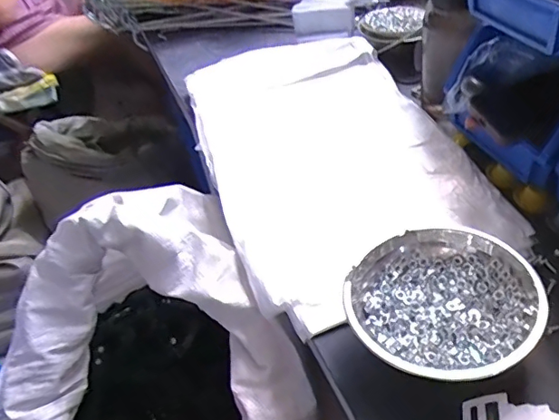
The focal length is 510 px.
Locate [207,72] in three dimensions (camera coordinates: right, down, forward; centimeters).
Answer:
(-11.4, -22.3, 86.0)

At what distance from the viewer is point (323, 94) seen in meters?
0.806

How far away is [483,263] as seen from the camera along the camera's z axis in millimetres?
464

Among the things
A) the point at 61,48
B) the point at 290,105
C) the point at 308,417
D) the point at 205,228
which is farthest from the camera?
the point at 61,48

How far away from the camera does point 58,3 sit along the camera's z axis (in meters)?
1.653

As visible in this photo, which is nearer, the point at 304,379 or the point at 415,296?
the point at 415,296

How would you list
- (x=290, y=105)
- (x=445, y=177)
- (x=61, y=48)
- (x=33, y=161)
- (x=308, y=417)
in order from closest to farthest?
(x=308, y=417), (x=445, y=177), (x=290, y=105), (x=33, y=161), (x=61, y=48)

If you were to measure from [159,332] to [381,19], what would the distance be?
0.634 meters

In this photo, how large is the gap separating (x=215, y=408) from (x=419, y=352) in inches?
18.04

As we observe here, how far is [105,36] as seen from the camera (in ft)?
4.931

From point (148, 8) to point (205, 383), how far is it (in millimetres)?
837

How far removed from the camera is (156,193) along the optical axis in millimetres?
693

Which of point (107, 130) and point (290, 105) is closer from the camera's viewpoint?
point (290, 105)

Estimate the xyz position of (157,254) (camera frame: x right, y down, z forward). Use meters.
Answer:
(-0.131, 0.049, 0.576)

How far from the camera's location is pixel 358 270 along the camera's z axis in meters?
0.467

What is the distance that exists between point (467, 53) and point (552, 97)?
4.95 inches

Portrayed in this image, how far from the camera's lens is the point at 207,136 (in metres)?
0.737

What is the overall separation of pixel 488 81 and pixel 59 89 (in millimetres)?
1370

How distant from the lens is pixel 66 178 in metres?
1.428

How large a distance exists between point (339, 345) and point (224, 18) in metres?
0.872

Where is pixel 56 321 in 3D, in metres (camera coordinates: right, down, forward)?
(-0.245, 0.125, 0.598)

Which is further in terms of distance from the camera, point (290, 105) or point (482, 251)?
point (290, 105)

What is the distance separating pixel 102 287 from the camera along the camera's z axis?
0.850m
